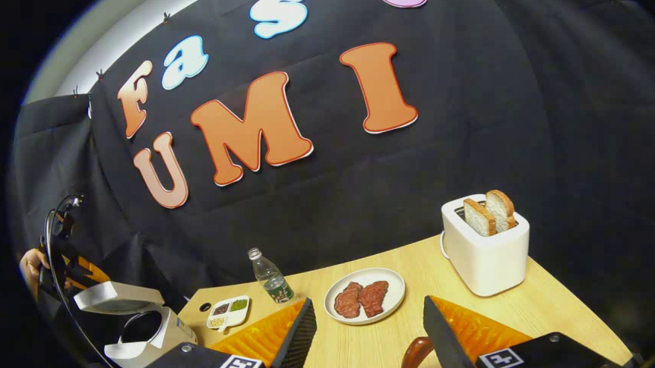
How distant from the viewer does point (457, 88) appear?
1.896ft

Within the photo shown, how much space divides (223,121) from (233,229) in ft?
1.362

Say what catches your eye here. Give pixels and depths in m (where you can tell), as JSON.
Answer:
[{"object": "cooker", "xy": [140, 332]}, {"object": "clear bottle", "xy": [270, 277]}, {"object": "white plate", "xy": [365, 295], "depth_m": 0.507}, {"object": "white toaster", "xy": [485, 250], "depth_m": 0.323}, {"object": "small divided tray", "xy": [229, 310], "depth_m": 0.629}]

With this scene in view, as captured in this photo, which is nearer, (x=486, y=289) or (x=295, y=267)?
(x=486, y=289)

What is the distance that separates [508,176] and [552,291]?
0.468 m

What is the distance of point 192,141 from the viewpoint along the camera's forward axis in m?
0.731

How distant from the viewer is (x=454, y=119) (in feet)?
1.987

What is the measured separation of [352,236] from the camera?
749mm

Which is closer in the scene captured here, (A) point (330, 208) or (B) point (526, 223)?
(B) point (526, 223)

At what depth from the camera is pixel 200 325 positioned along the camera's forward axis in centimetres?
60.4

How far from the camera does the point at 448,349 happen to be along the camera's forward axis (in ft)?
0.255

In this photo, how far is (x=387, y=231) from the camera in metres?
0.729

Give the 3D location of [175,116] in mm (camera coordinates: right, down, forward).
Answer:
(-546, -272, 710)

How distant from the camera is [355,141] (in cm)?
66.6

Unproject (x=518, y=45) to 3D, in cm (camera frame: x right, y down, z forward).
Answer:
(59.7, -54.4, 48.2)

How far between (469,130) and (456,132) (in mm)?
43

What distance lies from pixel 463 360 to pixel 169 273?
1.230m

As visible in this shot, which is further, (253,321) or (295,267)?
(295,267)
